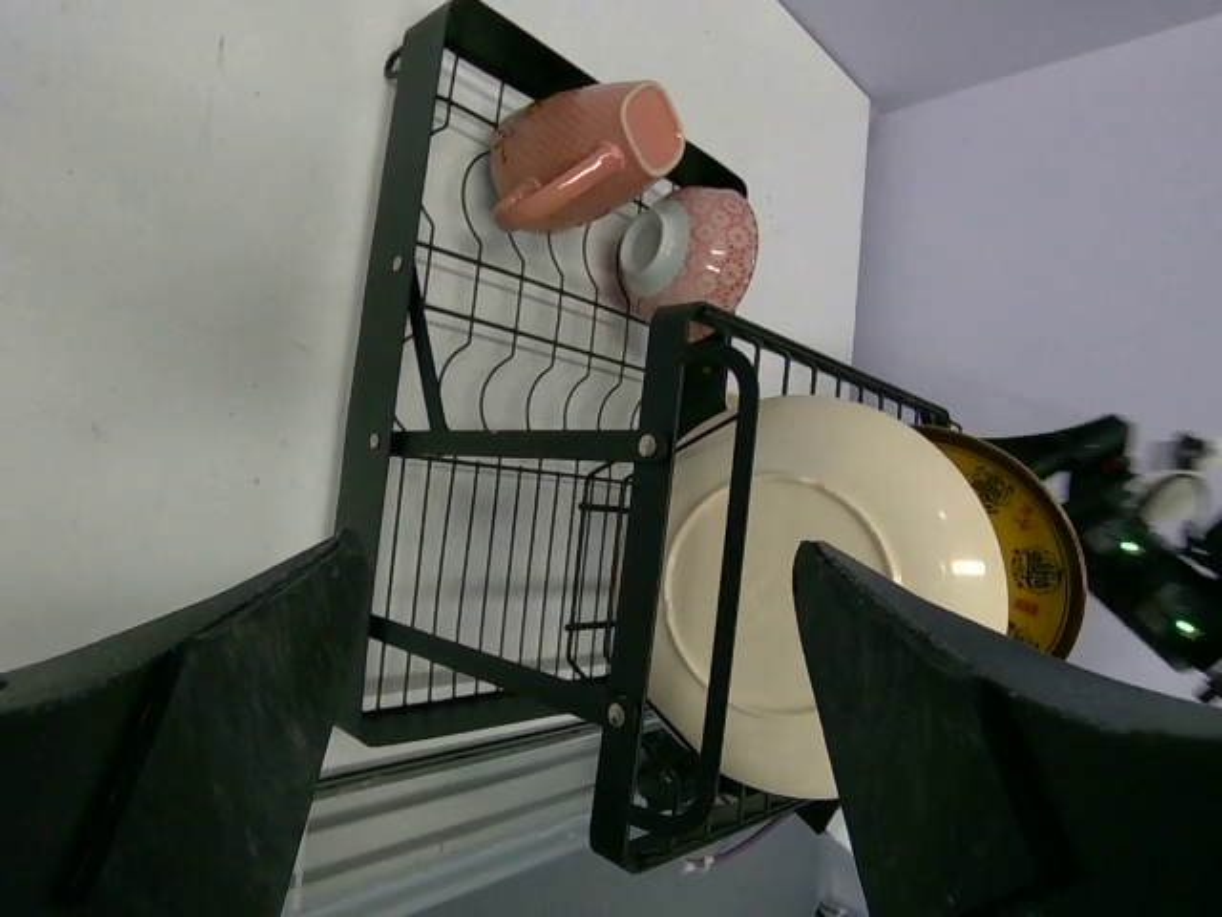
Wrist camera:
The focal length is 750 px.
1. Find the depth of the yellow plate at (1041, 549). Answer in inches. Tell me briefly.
It's 13.3 inches away.
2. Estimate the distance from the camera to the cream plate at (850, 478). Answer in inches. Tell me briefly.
Roughly 10.3 inches.
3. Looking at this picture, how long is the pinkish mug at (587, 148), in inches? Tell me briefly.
I'd say 4.6 inches.
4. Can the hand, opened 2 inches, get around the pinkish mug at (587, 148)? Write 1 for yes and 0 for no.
0
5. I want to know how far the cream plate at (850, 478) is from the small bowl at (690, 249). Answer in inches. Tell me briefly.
It's about 11.5 inches.
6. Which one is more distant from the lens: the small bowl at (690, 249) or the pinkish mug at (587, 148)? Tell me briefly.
The small bowl is the farther one.
